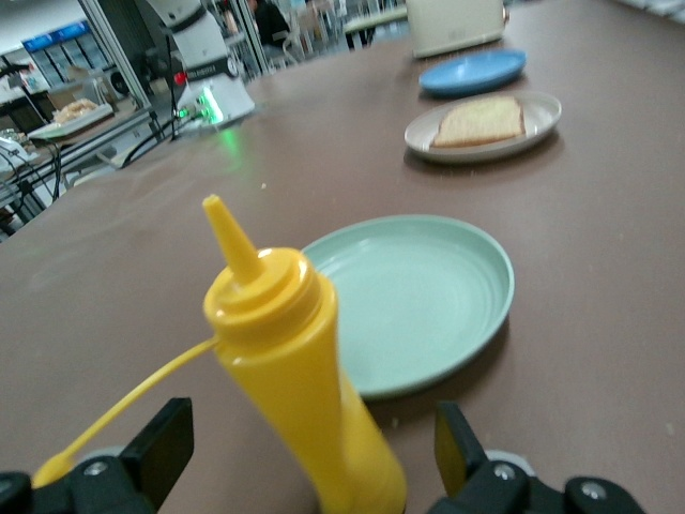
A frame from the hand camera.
Depth estimate for the spot at pixel (413, 245), please. (in centimeters) No need to be exact. 38
is the spot at pixel (44, 391) behind the spot at pixel (200, 94) depth-wise
Write 1 for yes and 0 for no. 0
Which sits in front relative to the camera, the spot at pixel (0, 346) or the spot at pixel (547, 361)? spot at pixel (547, 361)
Is the spot at pixel (429, 244) or is the spot at pixel (145, 233) the farther one from the camera? spot at pixel (145, 233)
